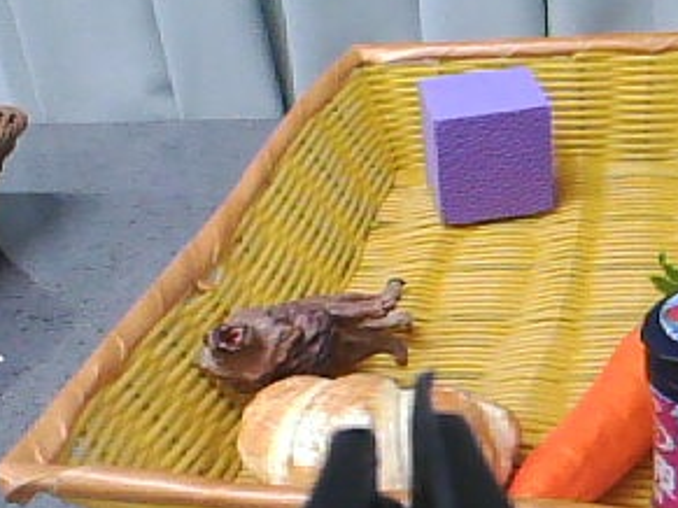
1. Scanning upward from the bottom edge of the image, which of the carrot or the purple foam cube seen at (490, 129) do you hit last? Return JSON.
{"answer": "the purple foam cube"}
2. An arm moving in from the image's right side grabs the first object it reaches horizontally. Which is it, the purple foam cube seen at (490, 129) or the carrot? Return JSON.
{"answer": "the carrot"}
3. If the purple foam cube seen at (490, 129) were pushed directly away from the carrot, would it move to the right or left in the image? Return JSON.
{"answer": "left"}
